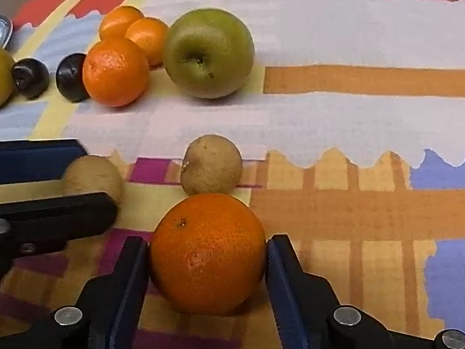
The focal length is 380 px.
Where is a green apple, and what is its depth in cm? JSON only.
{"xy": [209, 48], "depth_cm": 17.7}
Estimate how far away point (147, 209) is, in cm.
16.4
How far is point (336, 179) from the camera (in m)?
0.16
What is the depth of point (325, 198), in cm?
15.1
